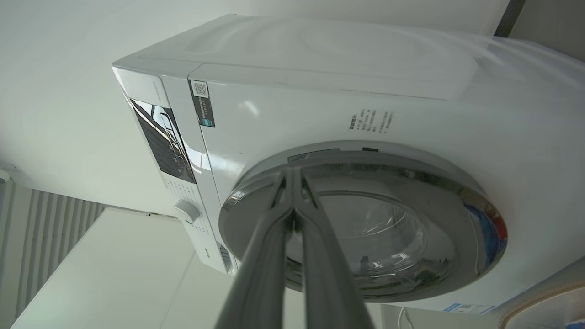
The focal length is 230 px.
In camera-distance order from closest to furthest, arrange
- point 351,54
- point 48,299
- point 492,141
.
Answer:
point 492,141, point 351,54, point 48,299

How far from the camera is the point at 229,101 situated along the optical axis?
27.6 centimetres

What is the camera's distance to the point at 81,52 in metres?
0.858

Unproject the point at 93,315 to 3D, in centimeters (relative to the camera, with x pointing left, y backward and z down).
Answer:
(98.1, -107.3, 76.7)

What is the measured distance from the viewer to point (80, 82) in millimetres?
948

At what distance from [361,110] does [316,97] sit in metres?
0.054

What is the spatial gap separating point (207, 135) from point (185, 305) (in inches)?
48.13

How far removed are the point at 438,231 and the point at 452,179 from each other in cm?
13.7

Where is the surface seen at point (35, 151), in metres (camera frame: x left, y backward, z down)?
(1.534, -1.297, -0.063)

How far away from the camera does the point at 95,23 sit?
2.554ft

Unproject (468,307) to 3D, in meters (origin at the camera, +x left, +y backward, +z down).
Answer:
(-0.479, -0.579, 0.391)

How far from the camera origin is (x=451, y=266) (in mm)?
387

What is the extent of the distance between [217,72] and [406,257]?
500 millimetres

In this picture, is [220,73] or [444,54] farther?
[444,54]

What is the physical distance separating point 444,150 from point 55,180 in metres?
2.151

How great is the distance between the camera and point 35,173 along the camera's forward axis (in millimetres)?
1458

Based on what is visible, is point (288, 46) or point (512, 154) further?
point (288, 46)

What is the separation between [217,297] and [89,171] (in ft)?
3.533

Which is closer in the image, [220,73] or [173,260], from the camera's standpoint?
[220,73]

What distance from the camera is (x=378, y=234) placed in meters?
0.501

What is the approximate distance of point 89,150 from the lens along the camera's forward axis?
121.9 cm

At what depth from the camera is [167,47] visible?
34.3cm

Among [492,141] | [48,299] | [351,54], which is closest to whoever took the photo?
[492,141]
